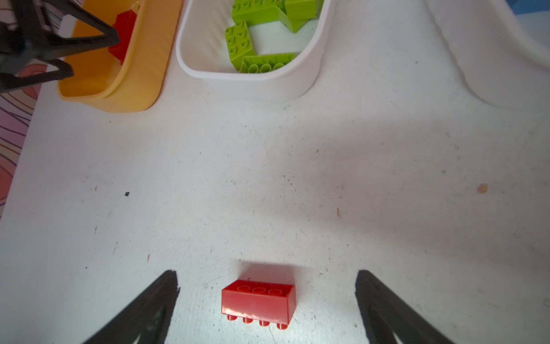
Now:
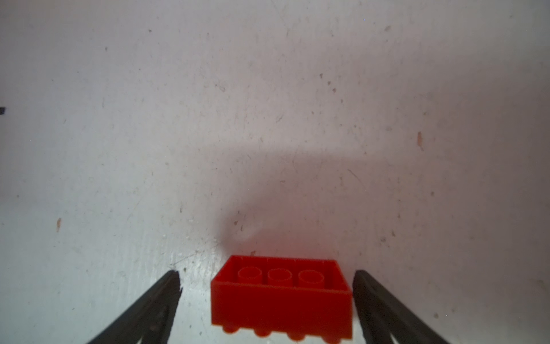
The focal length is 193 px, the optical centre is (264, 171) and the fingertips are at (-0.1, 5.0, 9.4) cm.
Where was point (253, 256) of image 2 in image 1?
[248, 281]
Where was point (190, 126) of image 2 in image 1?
[217, 203]
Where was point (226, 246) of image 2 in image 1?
[234, 274]
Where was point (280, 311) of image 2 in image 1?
[256, 308]
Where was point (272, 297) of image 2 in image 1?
[252, 300]
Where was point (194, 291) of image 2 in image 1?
[216, 302]
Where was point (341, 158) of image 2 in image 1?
[296, 223]
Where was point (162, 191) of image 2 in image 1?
[202, 240]
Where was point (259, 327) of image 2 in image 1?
[246, 317]
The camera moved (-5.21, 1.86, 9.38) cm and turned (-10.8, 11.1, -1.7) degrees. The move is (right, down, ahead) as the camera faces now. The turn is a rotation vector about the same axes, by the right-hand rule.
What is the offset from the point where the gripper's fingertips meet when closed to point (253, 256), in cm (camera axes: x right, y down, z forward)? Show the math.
Match in image 1: (248, 281)
Lens distortion: small
Without the rotation = (248, 281) rotated by (10.8, -11.1, 1.7) degrees = (210, 239)
Shift in x = 210 - 253 = -43 px
Pixels from centre = 210 - 264 = -54 px
Depth = (focal length × move right - pixels from centre × move ahead) / shift = (193 × (-5.21) - (-54) × 9.38) / (-43) = (-1005.53 - (-506.52)) / (-43) = -499.01 / (-43) = 11.6 cm
Right of the camera ≈ -0.7 cm
Down from the camera ≈ 4.9 cm
Offset = (right, down, depth) - fingertips = (-0.7, 4.9, 11.6) - (-0.1, 5.0, 9.4) = (-0.6, -0.1, 2.2) cm
Between the fingers? no
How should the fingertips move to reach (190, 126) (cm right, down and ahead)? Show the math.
Match in image 1: (217, 203)
Lens distortion: small, but non-square pixels can throw off triangulation
Depth by eye ≈ 12.5 cm
Right of the camera ≈ -4.8 cm
Down from the camera ≈ -2.7 cm
Offset = (right, down, depth) - fingertips = (-4.8, -2.7, 12.5) - (-0.1, 5.0, 9.4) = (-4.7, -7.7, 3.1) cm
Between the fingers? no
